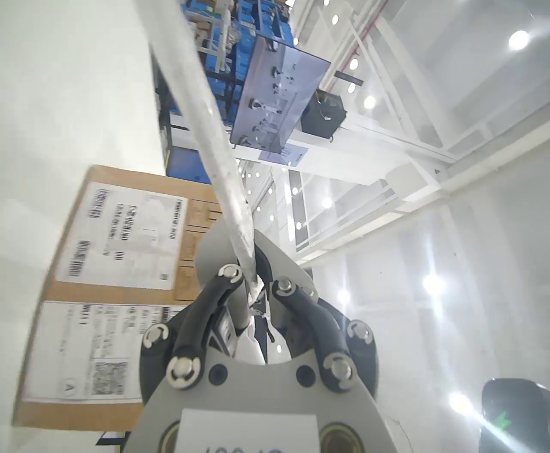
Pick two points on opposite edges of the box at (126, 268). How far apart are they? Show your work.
Physical size ≈ 22.9 cm
Endpoints: (79, 429), (154, 175)
Apparent size = √((154 − 79)² + (429 − 175)²) = 265 px
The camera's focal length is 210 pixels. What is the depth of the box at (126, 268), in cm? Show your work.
Depth = focal length × physical size ÷ apparent size = 210 × 22.9 ÷ 265 = 18.1 cm
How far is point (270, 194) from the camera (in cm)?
659.9
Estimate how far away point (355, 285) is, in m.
5.20
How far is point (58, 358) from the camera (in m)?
0.14
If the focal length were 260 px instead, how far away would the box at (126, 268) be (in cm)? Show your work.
Depth = focal length × physical size ÷ apparent size = 260 × 22.9 ÷ 265 = 22.5 cm
